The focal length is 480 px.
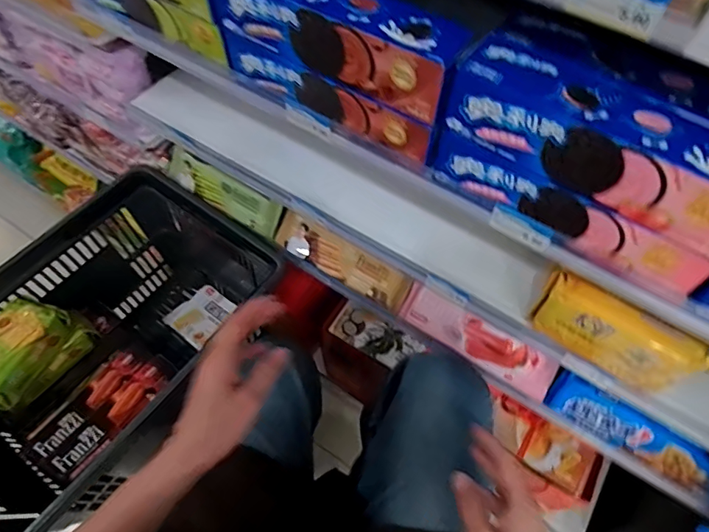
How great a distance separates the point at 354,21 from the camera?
1.142 ft

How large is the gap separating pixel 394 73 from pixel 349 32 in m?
0.043

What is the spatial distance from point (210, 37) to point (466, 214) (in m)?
0.334

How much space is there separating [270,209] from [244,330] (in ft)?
0.988

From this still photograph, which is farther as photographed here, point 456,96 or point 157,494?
point 157,494

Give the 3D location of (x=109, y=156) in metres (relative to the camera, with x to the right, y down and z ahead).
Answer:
(-0.409, -0.183, 0.827)

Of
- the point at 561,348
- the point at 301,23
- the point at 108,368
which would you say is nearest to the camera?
the point at 301,23

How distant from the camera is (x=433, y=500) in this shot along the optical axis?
0.485 meters

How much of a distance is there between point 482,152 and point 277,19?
0.192m

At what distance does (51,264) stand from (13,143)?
0.645 m

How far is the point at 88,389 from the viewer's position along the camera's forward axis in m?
0.721

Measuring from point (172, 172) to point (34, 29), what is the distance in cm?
25.9

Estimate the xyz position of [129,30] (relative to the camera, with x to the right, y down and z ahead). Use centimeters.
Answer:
(-23.2, -24.3, 51.0)

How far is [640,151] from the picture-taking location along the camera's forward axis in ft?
0.942

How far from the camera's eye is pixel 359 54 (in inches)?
14.21

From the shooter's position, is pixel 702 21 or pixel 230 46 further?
pixel 230 46

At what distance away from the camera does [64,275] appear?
77.0cm

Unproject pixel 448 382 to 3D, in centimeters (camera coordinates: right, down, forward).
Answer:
(10.6, 13.1, 54.1)

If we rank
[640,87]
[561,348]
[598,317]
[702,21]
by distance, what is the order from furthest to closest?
1. [561,348]
2. [598,317]
3. [640,87]
4. [702,21]

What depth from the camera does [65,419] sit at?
2.307 feet

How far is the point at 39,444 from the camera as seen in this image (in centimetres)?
68.3

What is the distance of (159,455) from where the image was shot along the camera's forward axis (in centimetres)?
40.6
